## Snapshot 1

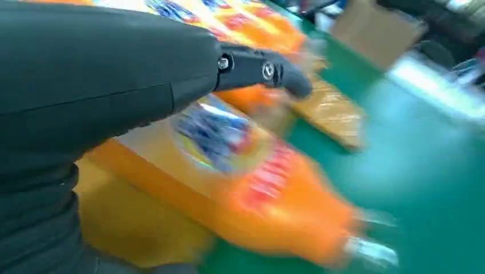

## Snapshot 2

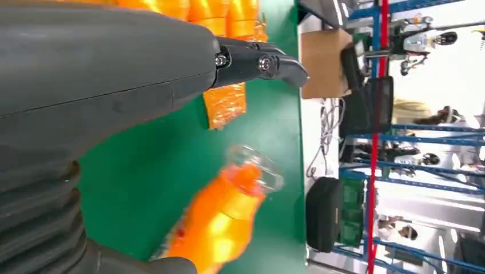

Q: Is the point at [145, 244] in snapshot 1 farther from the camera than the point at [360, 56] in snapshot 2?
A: no
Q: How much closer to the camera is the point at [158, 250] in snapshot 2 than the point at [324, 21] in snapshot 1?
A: 37.5 cm
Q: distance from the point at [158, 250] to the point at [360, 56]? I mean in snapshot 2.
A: 80.6 cm
